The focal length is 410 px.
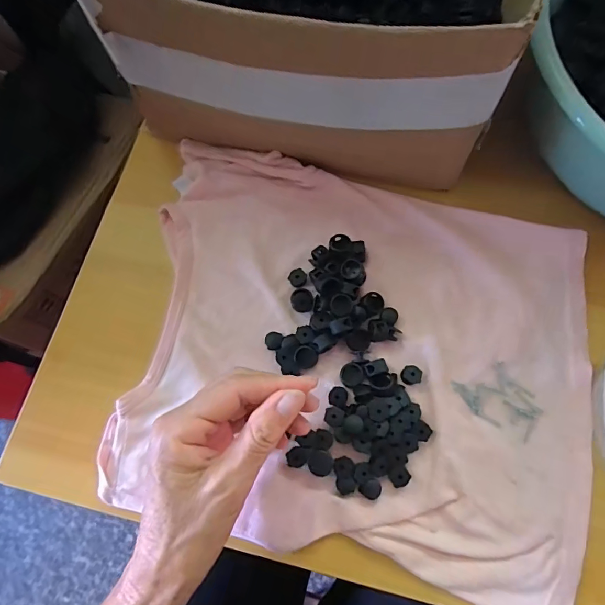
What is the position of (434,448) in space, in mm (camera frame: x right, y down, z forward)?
(90, 100, 283)

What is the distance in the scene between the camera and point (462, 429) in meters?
0.286

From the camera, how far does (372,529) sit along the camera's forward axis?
0.266 metres

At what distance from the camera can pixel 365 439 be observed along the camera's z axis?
0.282 meters

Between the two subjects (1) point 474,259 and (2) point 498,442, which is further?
(1) point 474,259

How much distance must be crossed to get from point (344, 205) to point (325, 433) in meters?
0.177

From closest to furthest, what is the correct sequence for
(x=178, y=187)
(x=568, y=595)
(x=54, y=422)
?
(x=568, y=595), (x=54, y=422), (x=178, y=187)

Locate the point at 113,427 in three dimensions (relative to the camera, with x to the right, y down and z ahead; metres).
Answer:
(-0.131, 0.087, 0.287)

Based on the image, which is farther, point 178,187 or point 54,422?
point 178,187

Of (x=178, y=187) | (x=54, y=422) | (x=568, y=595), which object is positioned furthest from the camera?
(x=178, y=187)

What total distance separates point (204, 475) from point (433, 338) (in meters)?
0.185

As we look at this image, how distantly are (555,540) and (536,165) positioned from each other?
286 mm

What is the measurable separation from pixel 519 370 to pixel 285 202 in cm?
22.1

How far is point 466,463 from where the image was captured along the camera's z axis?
0.281 meters

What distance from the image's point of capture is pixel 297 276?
1.042 feet

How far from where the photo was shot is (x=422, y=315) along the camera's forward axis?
0.311 metres

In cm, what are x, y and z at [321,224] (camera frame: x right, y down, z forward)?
(1.5, -6.3, 33.2)

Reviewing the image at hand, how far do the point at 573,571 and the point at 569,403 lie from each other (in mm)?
107

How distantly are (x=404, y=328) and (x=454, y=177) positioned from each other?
128 millimetres

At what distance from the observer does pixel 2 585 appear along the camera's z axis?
705mm

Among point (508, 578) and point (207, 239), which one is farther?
point (207, 239)

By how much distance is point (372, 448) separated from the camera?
28.2 cm

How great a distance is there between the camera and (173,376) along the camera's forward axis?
30.3 centimetres
